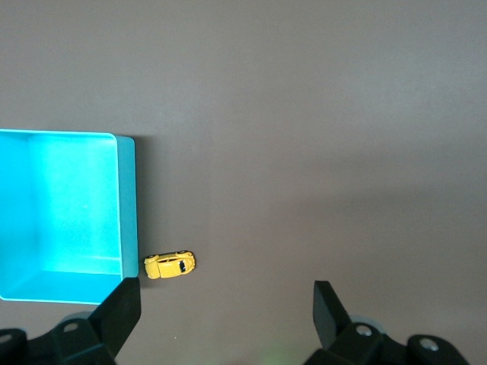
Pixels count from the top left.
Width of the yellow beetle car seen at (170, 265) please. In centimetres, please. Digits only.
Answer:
4.8
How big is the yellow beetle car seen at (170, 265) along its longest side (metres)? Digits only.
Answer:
0.108
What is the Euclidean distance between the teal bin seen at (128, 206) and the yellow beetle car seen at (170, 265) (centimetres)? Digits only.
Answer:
14.9
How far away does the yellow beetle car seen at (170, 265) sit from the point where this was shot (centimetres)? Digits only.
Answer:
60.5
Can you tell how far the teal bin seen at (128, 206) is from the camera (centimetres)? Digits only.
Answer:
56.3
